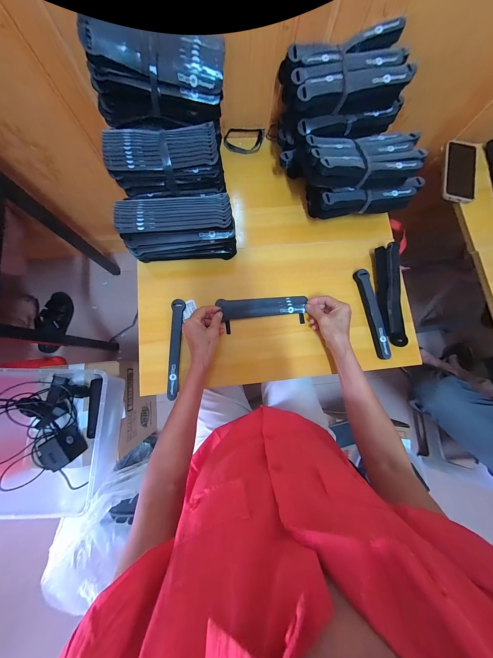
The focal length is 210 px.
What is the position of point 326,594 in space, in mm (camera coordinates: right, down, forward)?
(57, 188, 147)

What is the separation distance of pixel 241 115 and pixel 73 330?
99.3 centimetres

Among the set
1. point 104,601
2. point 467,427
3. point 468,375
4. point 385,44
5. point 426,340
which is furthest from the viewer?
point 426,340

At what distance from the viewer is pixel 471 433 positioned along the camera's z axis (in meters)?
0.570

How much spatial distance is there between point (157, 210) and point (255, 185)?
26.6 centimetres

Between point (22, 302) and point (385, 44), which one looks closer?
point (385, 44)

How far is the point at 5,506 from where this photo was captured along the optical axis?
516 mm

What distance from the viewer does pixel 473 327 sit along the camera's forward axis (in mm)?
836

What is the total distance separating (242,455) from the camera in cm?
31.0

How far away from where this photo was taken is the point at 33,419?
0.549 m

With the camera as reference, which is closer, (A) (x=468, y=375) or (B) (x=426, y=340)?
(A) (x=468, y=375)

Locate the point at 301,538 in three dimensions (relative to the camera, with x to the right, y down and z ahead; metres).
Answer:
(0.048, 0.182, 0.180)

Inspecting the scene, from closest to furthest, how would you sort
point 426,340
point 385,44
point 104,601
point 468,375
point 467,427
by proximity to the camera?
point 104,601, point 385,44, point 467,427, point 468,375, point 426,340

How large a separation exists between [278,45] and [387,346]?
601 mm

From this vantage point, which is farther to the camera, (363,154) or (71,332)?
(71,332)

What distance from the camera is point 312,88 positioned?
36.9 cm

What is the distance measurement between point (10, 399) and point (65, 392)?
0.103 meters

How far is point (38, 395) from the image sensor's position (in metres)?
0.575

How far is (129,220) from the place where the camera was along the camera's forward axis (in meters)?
0.362

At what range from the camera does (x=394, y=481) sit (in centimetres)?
30.7

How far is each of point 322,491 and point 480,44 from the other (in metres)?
0.929

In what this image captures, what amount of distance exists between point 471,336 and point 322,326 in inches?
35.67

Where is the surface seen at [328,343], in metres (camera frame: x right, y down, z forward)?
(0.161, 0.028, 0.408)
